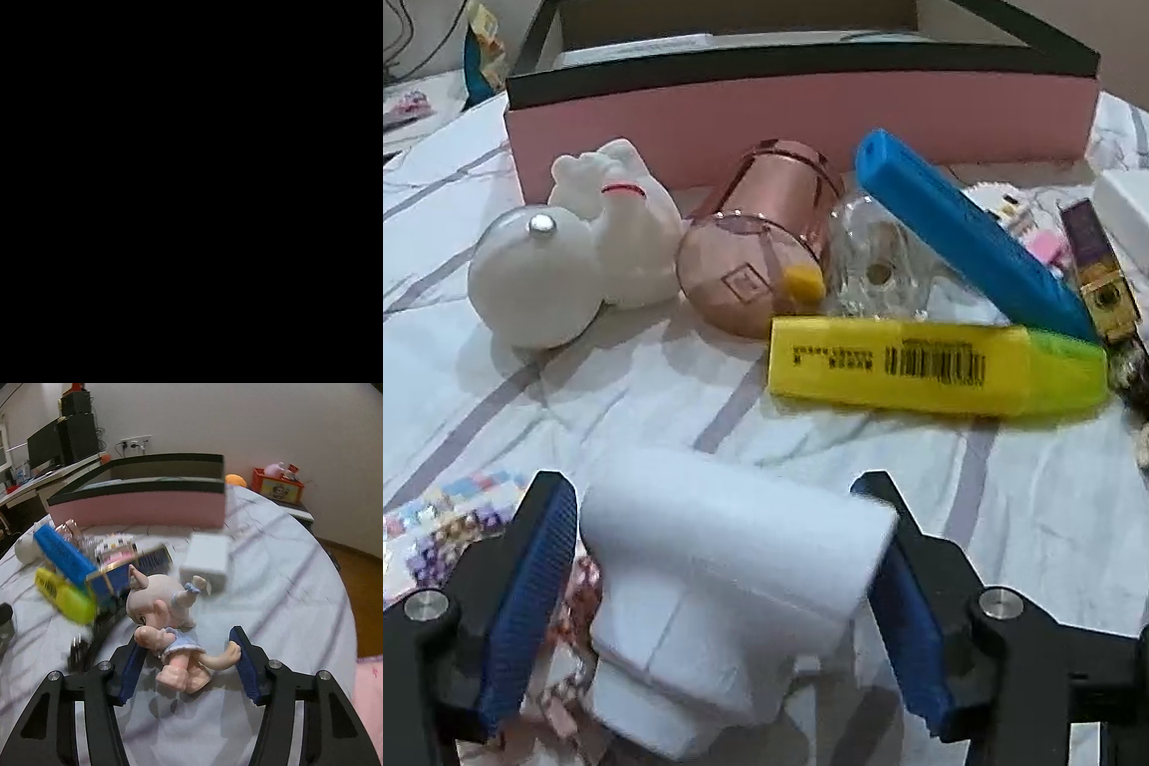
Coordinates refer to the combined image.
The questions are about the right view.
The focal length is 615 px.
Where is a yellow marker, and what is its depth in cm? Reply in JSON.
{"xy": [931, 364], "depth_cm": 15.9}
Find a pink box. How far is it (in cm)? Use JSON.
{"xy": [801, 120], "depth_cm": 24.1}
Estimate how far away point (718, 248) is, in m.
0.176
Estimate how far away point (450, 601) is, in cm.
7.4
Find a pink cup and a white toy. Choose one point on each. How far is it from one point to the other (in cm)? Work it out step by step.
Pink cup: at (751, 250), depth ≈ 17.3 cm
White toy: at (621, 230), depth ≈ 17.9 cm
Gap across the image ≈ 3.8 cm
Depth gap = 17.9 - 17.3 = 0.6 cm
Distance = sqrt(gap across the image^2 + depth gap^2) = sqrt(3.8^2 + 0.6^2) = 3.8 cm
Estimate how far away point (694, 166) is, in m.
0.249
